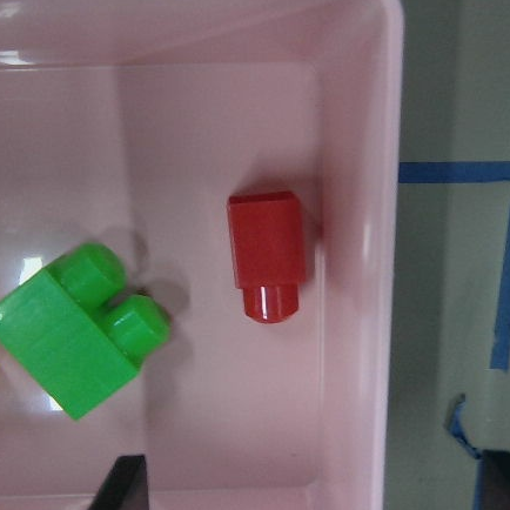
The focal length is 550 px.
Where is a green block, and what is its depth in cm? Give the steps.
Pixel: (81, 346)
Endpoints: (35, 274), (126, 382)
Apparent span = √((126 - 35)² + (382 - 274)²) = 141 px
Real span ≈ 6.2 cm
Depth = focal length · real span / apparent span = 550 · 6.2 / 141 = 24.2 cm
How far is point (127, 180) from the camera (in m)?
0.26
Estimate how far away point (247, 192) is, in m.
0.26
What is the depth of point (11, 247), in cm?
26.5
